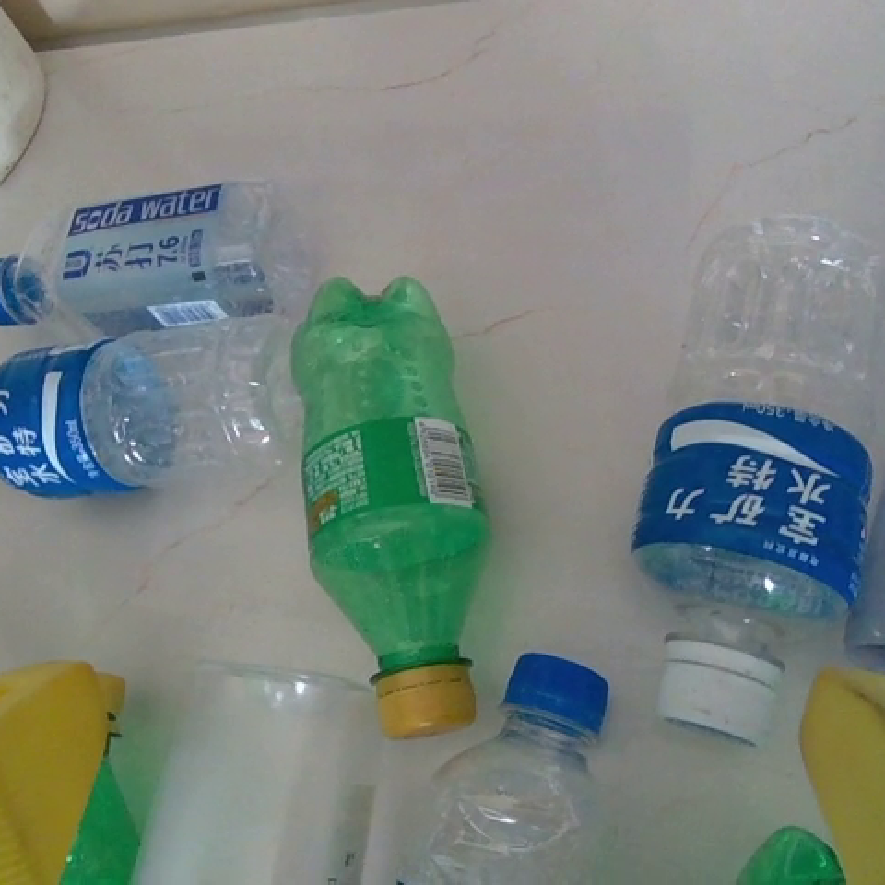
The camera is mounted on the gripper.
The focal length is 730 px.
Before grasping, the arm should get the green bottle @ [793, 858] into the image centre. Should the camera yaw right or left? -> right
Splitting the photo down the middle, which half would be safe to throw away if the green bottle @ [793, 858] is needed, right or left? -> left
